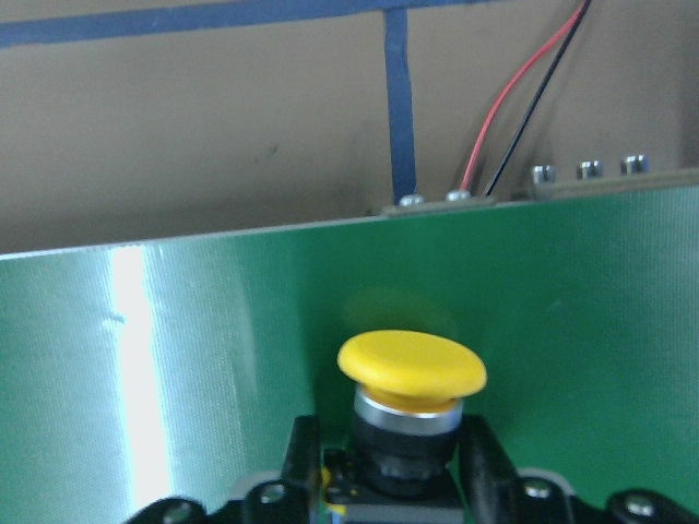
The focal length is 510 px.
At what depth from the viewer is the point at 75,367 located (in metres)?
0.16

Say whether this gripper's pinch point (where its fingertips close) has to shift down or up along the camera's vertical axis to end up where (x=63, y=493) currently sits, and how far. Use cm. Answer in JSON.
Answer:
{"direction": "down", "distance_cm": 1.9}

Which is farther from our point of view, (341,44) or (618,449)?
(341,44)

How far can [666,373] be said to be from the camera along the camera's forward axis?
0.16 m

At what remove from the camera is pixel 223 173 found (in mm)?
222

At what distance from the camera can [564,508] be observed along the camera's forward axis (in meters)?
0.10

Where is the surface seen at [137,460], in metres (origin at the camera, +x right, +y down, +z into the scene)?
(-0.070, 0.064, 0.165)

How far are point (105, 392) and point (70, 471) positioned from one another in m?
0.03

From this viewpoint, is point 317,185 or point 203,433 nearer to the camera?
point 203,433

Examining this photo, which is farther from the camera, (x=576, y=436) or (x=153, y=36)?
(x=153, y=36)

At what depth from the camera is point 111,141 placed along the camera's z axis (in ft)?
0.72

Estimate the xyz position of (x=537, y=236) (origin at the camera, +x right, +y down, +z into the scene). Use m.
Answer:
(0.056, -0.008, 0.153)

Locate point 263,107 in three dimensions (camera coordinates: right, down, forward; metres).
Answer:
(-0.038, -0.066, 0.218)

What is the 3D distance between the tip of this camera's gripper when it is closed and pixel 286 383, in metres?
0.04

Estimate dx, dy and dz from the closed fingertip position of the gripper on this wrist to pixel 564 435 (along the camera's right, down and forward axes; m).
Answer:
(0.057, -0.002, 0.003)

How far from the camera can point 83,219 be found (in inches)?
8.83

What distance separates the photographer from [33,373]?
0.16 m

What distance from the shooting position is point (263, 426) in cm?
16.3

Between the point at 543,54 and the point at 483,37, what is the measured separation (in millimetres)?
26

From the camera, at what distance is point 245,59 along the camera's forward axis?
0.709ft

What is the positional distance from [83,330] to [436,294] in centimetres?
11.1

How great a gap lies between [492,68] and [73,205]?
0.19 meters

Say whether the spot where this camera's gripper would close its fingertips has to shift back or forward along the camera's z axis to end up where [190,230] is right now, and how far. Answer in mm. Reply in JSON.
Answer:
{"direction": "forward", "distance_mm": 65}

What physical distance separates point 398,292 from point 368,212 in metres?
0.07

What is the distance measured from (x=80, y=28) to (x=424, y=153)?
6.14 inches
